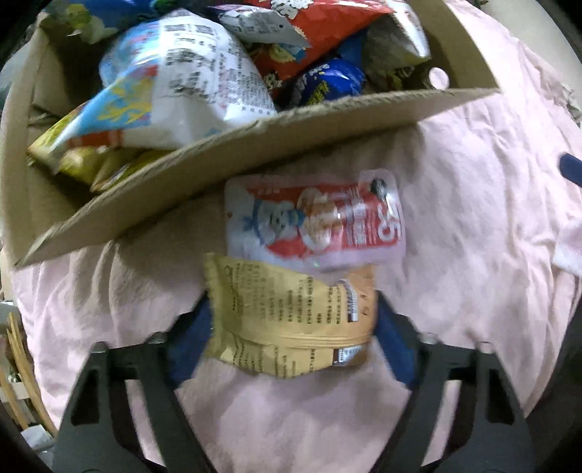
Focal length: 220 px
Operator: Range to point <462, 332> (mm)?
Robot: 101
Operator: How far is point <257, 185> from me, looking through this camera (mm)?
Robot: 123
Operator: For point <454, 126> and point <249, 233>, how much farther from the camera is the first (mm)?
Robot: 27
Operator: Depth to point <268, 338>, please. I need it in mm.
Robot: 89
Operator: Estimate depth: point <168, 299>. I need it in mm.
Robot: 108
